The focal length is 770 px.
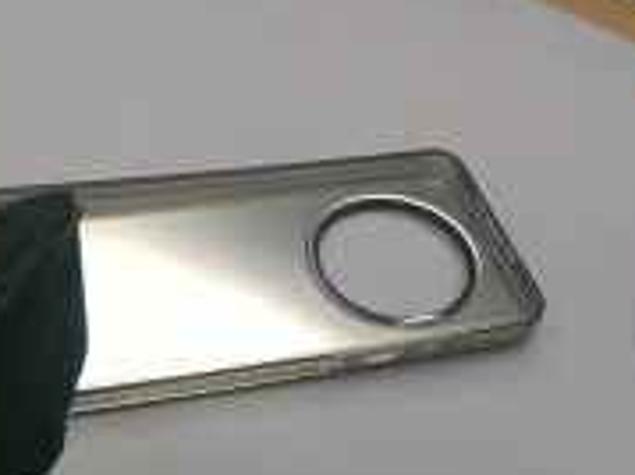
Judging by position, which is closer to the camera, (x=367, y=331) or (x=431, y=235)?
(x=367, y=331)

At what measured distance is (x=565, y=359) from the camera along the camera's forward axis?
23.4 cm

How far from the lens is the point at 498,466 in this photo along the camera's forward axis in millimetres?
207

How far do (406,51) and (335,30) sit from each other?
3.4 cm

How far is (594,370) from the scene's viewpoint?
0.233 metres

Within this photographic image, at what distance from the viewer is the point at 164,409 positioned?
20.5 cm

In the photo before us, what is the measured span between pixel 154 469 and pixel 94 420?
0.021 metres

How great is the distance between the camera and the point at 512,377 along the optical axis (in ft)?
0.746

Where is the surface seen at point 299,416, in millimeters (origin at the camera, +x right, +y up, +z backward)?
(-5, -47, -209)

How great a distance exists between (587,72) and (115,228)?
0.748 feet

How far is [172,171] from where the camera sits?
26.8cm

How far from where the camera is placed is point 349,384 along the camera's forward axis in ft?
0.717

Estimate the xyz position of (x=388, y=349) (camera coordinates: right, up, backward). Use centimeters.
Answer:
(2.0, -3.1, -22.3)

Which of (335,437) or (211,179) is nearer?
(335,437)

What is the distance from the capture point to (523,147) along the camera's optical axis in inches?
11.99

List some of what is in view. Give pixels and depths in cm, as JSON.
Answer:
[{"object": "case", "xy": [264, 274], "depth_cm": 24.1}]

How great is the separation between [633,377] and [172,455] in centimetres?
13.5

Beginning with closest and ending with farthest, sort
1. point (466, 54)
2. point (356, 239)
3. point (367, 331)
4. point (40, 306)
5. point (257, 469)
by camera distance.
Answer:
point (40, 306), point (257, 469), point (367, 331), point (356, 239), point (466, 54)
